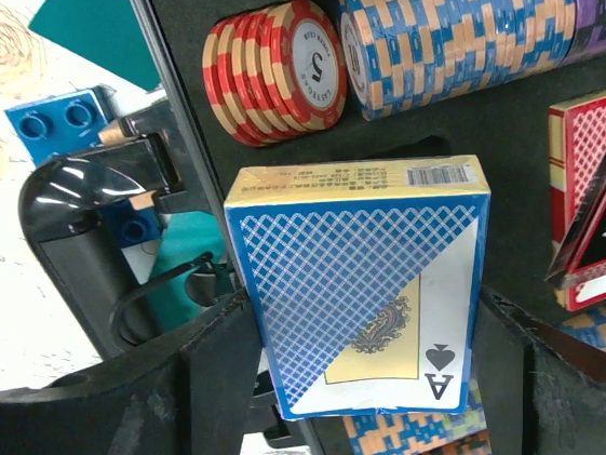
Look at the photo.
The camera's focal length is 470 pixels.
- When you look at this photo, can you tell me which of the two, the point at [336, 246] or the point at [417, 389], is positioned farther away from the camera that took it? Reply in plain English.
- I'd go with the point at [417, 389].
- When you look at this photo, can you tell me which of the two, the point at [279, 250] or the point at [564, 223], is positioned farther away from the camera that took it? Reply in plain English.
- I'd go with the point at [564, 223].
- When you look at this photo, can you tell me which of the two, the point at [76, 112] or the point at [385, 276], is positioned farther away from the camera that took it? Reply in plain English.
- I'd go with the point at [76, 112].
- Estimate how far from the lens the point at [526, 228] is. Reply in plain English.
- 17.9 cm from the camera.
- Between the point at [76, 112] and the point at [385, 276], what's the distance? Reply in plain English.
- I get 13.4 cm.
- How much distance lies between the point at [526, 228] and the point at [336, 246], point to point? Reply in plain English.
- Looks like 10.2 cm.
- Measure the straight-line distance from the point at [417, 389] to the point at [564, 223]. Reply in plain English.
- 9.0 cm or so.
